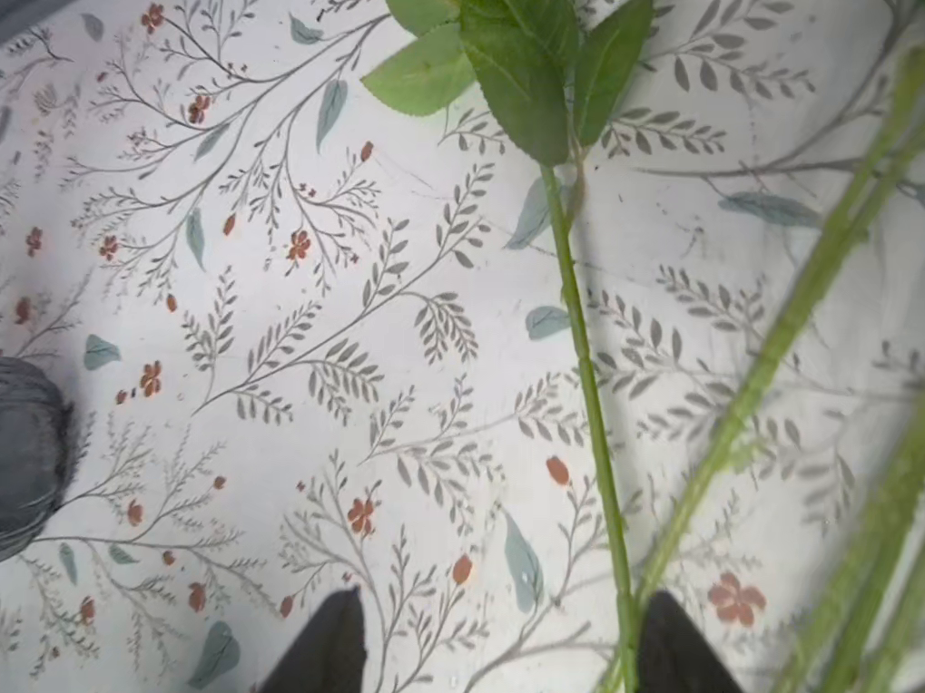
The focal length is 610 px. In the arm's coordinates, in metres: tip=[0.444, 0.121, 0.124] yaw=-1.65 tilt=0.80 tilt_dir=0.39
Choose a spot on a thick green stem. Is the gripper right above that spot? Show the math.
Thick green stem: pixel (554, 188)
Spot straight below the gripper: (656, 531)
Error right in the image ≈ -0.027 m
Error up in the image ≈ 0.106 m
Image right, in the arm's axes = (cos(yaw), sin(yaw)) = (cos(-1.65), sin(-1.65)) = (-0.079, -0.997)
Image up, in the arm's axes = (-sin(yaw), cos(yaw)) = (0.997, -0.079)
Move = error right * image right + error up * image up = -0.027 * (-0.079, -0.997) + 0.106 * (0.997, -0.079) = (0.108, 0.019) m
New position = tip + move = (0.444, 0.121) + (0.108, 0.019) = (0.552, 0.140) m
Distance to move = sqrt(0.108^2 + 0.019^2) = 0.110 m
Lined up (within 0.02 m)? 0.110 >= 0.02, so no
